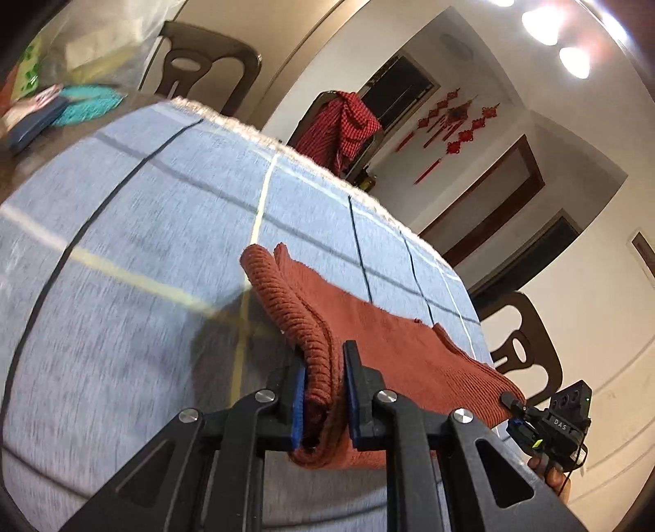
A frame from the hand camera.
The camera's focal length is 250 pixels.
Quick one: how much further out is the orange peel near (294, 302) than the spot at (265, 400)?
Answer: This photo doesn't show any orange peel.
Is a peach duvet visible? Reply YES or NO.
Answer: NO
